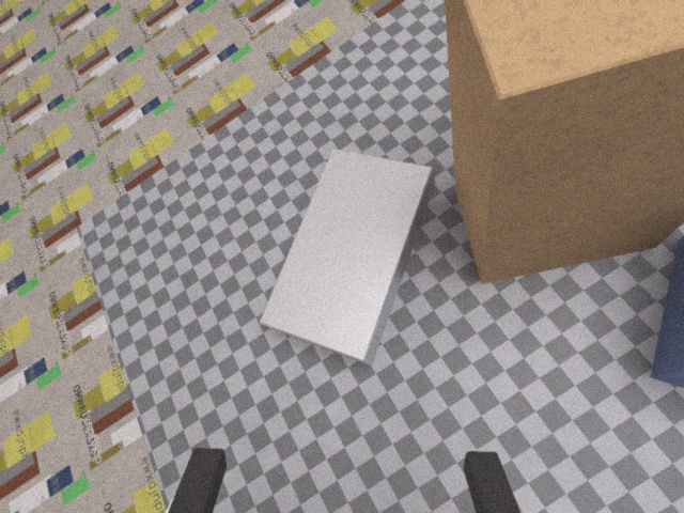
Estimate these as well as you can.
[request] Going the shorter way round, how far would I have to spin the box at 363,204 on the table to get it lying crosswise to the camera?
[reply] ~69 deg.
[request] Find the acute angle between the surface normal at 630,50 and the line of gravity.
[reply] ~1 deg.
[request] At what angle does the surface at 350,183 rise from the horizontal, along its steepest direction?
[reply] ~0 deg.
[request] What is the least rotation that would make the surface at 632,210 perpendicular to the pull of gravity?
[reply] ~90 deg.
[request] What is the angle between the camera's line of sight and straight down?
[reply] ~25 deg.
